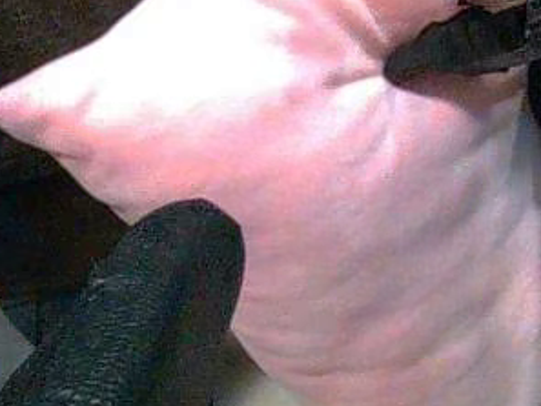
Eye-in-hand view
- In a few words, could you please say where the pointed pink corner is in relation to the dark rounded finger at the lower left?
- Above the dark finger
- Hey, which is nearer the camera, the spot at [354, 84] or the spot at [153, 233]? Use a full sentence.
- Of the spot at [354, 84] and the spot at [153, 233], the lower depth value goes to the spot at [153, 233].
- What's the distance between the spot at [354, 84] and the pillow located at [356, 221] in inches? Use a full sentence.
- The real-world distance between the spot at [354, 84] and the pillow located at [356, 221] is approximately 2.2 inches.
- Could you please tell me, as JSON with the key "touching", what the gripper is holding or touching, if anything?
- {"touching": "soft pink cushion-like object"}
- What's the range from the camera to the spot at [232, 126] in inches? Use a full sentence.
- The z-distance from the camera to the spot at [232, 126] is 10.5 inches.
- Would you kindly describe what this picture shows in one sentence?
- A close-up view shows the dark fingers of a gripper at a soft, wrinkled pink object that looks like a pillow, with a dark background at the left.
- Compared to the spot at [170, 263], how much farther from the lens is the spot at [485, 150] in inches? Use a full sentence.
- The depth of the spot at [485, 150] minus the depth of the spot at [170, 263] comes out to 9.5 inches.
